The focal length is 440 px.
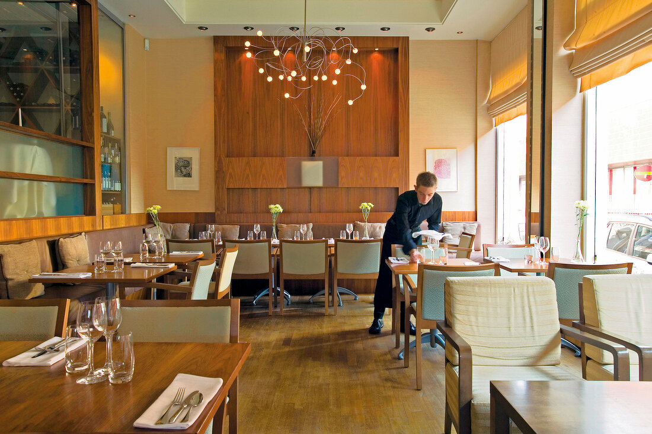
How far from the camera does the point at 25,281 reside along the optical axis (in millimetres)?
4008

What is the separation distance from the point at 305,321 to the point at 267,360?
1.35 m

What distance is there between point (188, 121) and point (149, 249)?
8.98ft

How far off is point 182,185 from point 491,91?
18.3 ft

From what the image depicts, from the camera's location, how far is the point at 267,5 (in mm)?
7062

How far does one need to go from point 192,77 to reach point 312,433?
672 cm

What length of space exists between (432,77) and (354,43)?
1509 mm

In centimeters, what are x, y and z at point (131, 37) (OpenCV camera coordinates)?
(-315, -291, 721)

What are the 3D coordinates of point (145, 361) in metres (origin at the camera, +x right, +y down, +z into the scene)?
(-0.59, 0.47, 1.46)

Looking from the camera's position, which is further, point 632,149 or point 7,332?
point 632,149

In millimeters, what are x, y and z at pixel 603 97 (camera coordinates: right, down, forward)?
(3131, -1347, 5008)

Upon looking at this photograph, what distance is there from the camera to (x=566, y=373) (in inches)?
84.2

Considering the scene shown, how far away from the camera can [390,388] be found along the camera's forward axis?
10.3 ft

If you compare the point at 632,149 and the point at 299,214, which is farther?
the point at 299,214

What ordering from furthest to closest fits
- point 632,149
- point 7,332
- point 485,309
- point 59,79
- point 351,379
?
point 59,79
point 632,149
point 351,379
point 485,309
point 7,332

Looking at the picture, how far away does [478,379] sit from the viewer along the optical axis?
204cm

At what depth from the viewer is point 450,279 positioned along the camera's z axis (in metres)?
2.21

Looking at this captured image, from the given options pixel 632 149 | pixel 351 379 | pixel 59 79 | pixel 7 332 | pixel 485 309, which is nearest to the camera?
pixel 7 332

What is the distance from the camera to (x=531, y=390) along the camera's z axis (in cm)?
134

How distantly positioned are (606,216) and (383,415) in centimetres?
377

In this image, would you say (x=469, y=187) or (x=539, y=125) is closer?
(x=539, y=125)

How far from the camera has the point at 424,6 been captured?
710 cm

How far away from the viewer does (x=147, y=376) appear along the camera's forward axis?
133 cm
